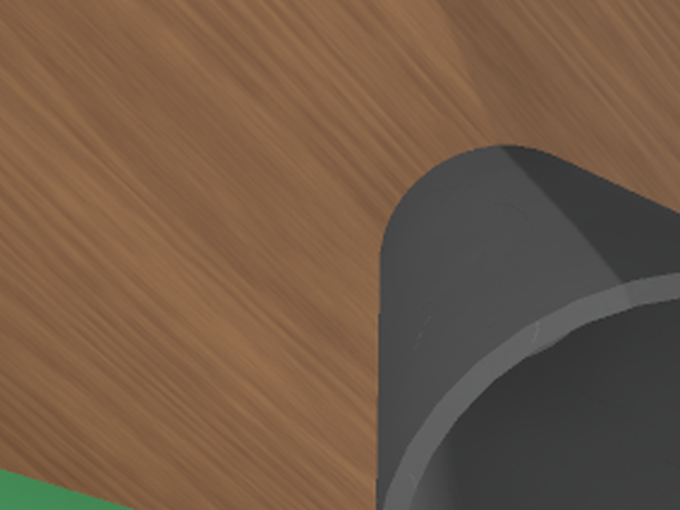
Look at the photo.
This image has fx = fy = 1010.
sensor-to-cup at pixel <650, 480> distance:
17.7 cm
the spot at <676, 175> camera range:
21.6 cm
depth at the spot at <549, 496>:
18.1 cm
